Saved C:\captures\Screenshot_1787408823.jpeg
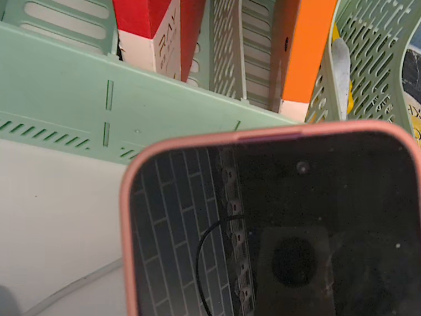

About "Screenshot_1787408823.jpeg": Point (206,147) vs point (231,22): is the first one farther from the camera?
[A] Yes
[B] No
[B] No
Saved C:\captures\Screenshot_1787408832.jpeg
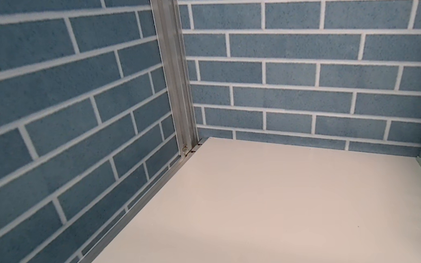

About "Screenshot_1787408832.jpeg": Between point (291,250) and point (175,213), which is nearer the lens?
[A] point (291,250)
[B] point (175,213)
[A] point (291,250)
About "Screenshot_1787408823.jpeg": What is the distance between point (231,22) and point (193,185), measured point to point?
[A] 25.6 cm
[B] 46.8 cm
[A] 25.6 cm
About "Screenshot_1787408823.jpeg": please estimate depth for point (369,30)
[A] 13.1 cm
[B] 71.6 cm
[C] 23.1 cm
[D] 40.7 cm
[D] 40.7 cm
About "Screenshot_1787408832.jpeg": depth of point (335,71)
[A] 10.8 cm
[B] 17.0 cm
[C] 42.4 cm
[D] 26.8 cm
[C] 42.4 cm
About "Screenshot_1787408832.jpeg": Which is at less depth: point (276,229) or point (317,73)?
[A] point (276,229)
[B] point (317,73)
[A] point (276,229)
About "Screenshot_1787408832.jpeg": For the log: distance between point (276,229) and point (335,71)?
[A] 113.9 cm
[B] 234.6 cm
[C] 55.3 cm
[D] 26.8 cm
[D] 26.8 cm
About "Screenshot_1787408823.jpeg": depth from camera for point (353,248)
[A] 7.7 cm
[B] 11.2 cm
[A] 7.7 cm
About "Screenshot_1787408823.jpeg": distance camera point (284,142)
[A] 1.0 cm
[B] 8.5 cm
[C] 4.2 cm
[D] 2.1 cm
[B] 8.5 cm
